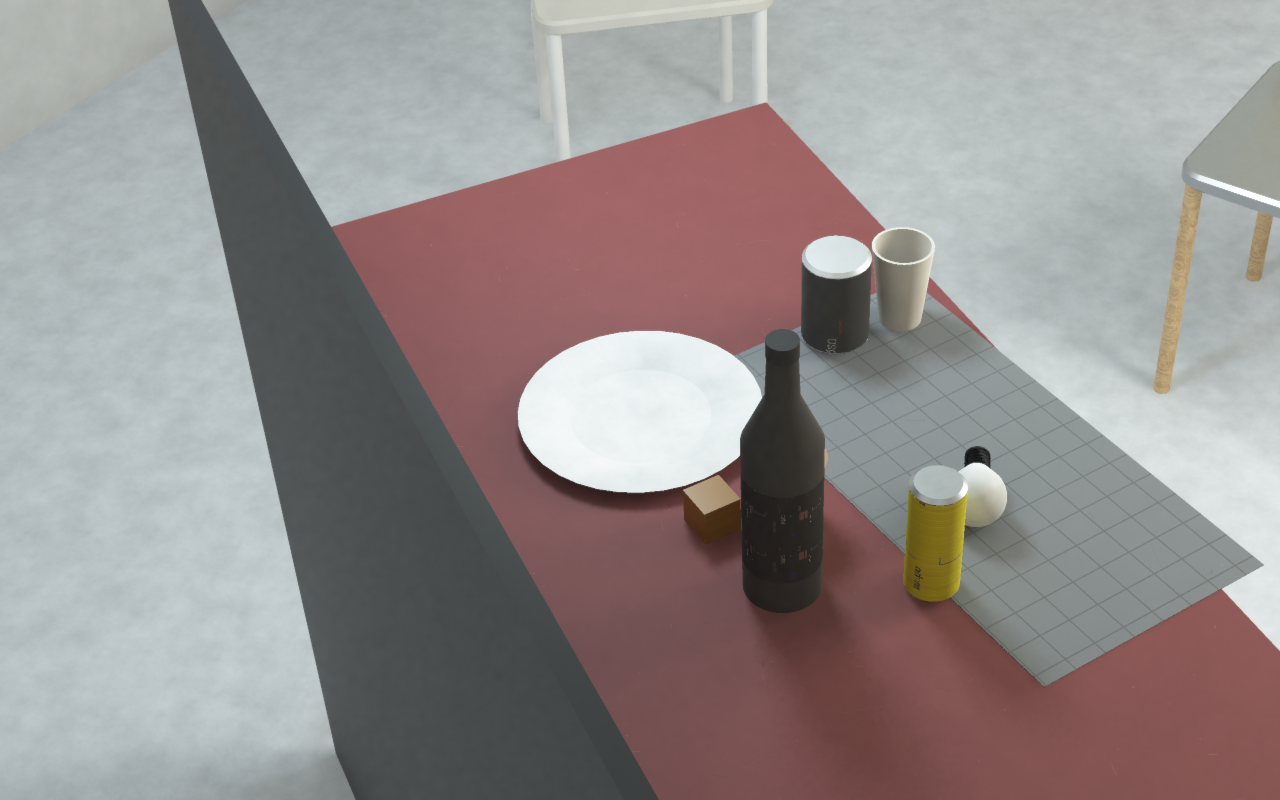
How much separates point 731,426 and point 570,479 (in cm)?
18.1

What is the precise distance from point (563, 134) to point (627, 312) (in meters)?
1.601

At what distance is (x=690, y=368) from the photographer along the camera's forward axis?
2177mm

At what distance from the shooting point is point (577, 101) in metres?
4.302

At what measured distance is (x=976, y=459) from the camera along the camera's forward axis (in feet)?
6.568

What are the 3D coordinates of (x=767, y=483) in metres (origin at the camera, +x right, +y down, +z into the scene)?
(0.113, 0.074, 1.809)

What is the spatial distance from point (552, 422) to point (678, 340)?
0.182 meters

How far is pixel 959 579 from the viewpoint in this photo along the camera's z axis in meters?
1.913

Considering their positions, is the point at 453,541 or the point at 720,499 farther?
the point at 720,499

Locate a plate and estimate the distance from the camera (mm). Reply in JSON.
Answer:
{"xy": [638, 411], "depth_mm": 2134}

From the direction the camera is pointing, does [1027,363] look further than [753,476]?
Yes

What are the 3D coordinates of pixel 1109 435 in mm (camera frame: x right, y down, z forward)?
(794, 60, 3439)

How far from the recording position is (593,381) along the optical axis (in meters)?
2.174

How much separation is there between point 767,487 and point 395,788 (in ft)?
2.723

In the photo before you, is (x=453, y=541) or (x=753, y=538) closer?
(x=453, y=541)

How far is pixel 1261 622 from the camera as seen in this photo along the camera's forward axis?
10.188 ft

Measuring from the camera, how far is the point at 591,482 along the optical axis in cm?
204.1

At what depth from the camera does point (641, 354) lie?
219.6 cm
